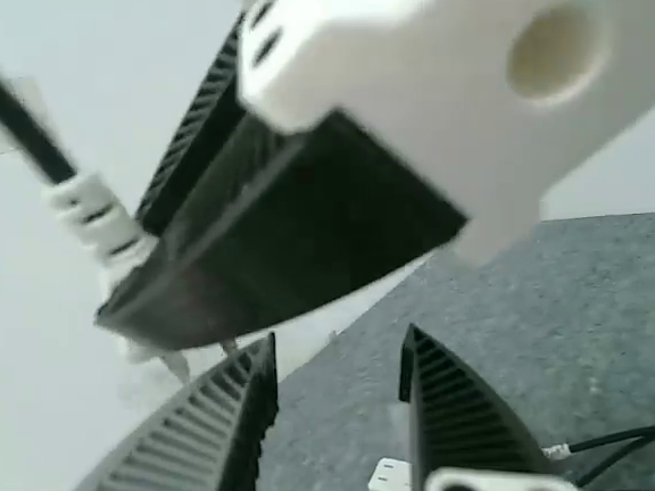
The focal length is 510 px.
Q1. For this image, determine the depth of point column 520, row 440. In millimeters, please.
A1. 83 mm.

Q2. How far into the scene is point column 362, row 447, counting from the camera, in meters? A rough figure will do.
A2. 0.42 m.

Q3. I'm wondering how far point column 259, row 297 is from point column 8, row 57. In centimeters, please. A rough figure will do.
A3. 48 cm.

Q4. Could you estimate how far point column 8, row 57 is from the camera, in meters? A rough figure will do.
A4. 0.44 m.

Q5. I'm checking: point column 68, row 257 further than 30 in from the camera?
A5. No.

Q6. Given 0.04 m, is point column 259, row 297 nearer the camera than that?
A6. No.

